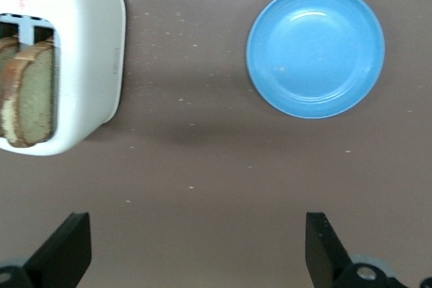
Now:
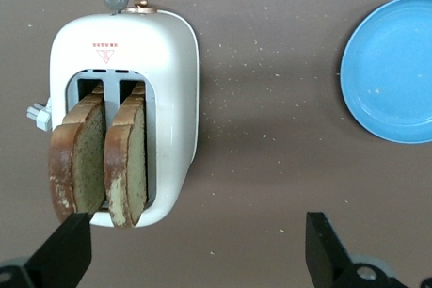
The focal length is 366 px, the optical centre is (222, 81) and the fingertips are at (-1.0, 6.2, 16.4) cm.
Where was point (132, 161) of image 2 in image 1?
[29, 91]
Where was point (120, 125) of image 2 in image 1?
[20, 59]
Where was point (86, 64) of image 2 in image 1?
[4, 9]
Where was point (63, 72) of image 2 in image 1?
out of view
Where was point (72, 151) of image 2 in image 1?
out of view
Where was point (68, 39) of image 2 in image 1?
out of view
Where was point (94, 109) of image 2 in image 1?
[7, 47]
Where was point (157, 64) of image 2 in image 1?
[65, 15]
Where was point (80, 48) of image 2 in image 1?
out of view
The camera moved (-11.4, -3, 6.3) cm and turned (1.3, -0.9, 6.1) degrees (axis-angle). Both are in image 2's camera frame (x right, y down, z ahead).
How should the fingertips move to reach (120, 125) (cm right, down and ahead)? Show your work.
Match in image 1: (20, 59)
Lens distortion: small
Corrected for the turn = (20, 59) rotated by (-1.3, 0.9, -6.1) degrees = (27, 89)
Disparity in x = 27 - 120 = -93 px
Pixels from centre = 27 - 222 = -195 px
Depth = (focal length · move right - pixels from centre · move ahead) / disparity = (366 · (-11.4) - (-195) · 6.3) / (-93) = (-4172.4 - (-1228.5)) / (-93) = -2943.9 / (-93) = 31.7 cm
Right of the camera = (x - centre x) · depth / focal length = (120 - 222) · 31.7 / 366 = -8.8 cm
Down from the camera = (y - centre y) · depth / focal length = (125 - 81) · 31.7 / 366 = 3.8 cm
From the fingertips = (right, down, depth) - fingertips = (-8.8, 3.8, 31.7) - (-1.0, 6.2, 16.4) = (-7.8, -2.4, 15.3) cm
Between the fingers? no
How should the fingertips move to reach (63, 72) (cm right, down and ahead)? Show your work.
Match in image 1: out of view, so can't triangulate
Estimated depth ≈ 34.7 cm
Right of the camera = (x - centre x) · depth / focal length = (63 - 222) · 34.7 / 366 = -15.1 cm
Down from the camera = (y - centre y) · depth / focal length = (72 - 81) · 34.7 / 366 = -0.9 cm
From the fingertips = (right, down, depth) - fingertips = (-15.1, -0.9, 34.7) - (-1.0, 6.2, 16.4) = (-14.1, -7.1, 18.3) cm
Between the fingers? no
